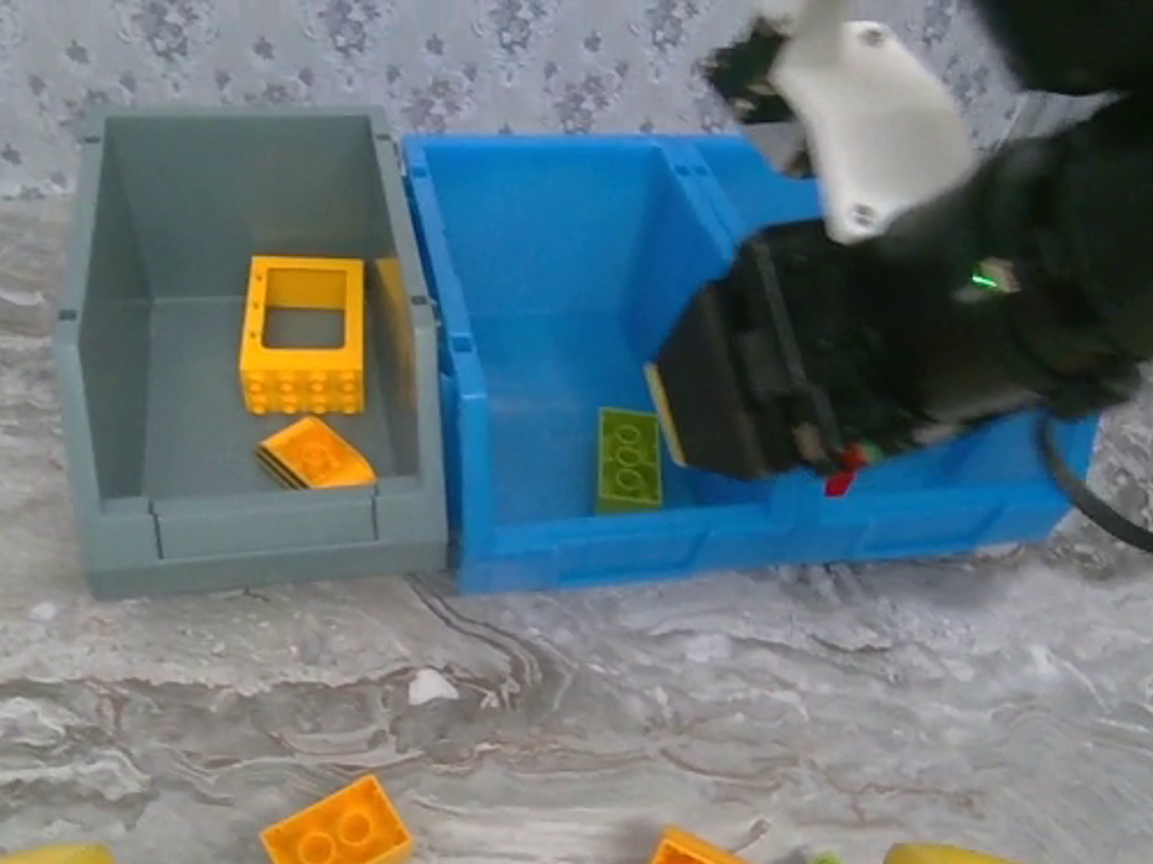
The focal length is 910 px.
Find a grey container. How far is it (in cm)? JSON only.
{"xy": [116, 347], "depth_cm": 42.6}
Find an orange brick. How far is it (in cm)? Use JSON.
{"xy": [315, 453], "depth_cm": 44.8}
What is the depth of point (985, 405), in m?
0.226
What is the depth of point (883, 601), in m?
0.457
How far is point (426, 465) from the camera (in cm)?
38.6
